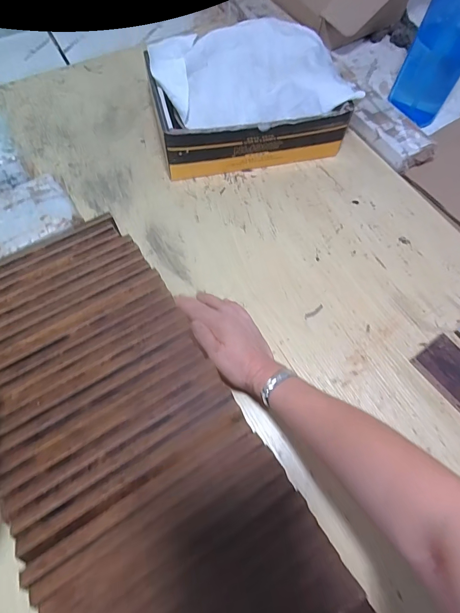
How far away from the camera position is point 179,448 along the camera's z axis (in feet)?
1.223

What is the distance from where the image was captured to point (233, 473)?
35.6 centimetres

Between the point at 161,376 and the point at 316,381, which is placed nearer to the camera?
the point at 161,376

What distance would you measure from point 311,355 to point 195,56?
1.671ft

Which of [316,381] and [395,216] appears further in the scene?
[395,216]

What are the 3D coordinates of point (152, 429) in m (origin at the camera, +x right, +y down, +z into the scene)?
(-0.083, 0.131, 0.381)

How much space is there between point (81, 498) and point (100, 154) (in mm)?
546

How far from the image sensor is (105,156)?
63.1 cm

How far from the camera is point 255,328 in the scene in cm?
47.1

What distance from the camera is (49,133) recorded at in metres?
0.643

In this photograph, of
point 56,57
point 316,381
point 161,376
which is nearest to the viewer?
point 161,376

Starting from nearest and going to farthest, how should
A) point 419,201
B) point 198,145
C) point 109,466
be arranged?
point 109,466 → point 198,145 → point 419,201

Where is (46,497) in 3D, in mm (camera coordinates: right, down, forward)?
(-182, 191, 354)

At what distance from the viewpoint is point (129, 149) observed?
640mm

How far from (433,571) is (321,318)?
0.307 m

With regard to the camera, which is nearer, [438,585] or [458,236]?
[438,585]

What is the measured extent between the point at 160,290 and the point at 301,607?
1.174 ft

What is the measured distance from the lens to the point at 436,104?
2.229 ft

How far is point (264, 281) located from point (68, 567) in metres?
0.396

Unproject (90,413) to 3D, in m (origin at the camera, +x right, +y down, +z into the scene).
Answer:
(-0.151, 0.116, 0.385)

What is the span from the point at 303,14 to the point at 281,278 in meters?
0.681

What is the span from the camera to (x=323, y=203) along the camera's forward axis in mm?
598

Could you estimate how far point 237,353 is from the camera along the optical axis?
0.409 m
